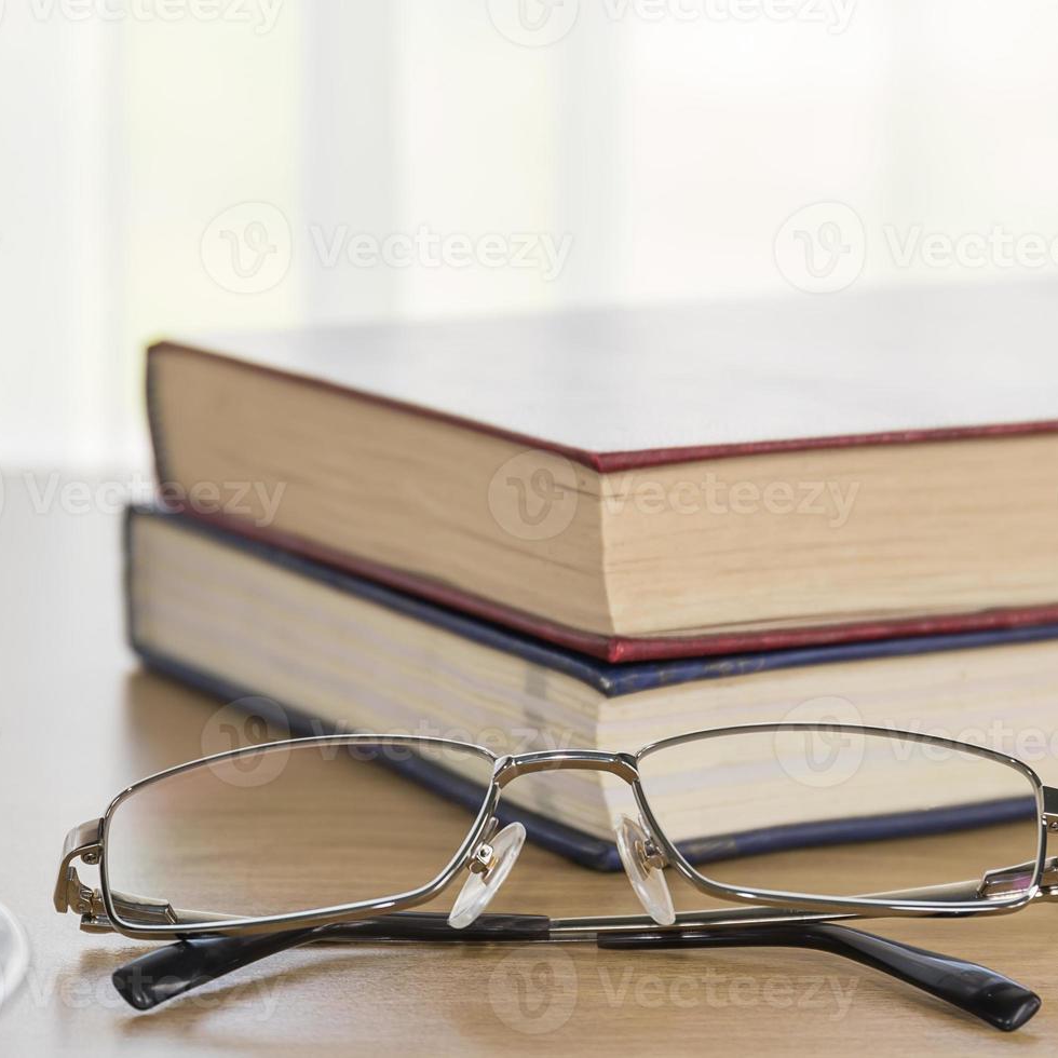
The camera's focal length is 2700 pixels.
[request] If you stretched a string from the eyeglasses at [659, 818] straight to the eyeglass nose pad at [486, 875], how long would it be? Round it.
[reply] 3 cm
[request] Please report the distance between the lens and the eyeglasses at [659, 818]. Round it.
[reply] 37 cm
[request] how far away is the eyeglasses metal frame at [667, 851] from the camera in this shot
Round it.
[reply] 35 cm
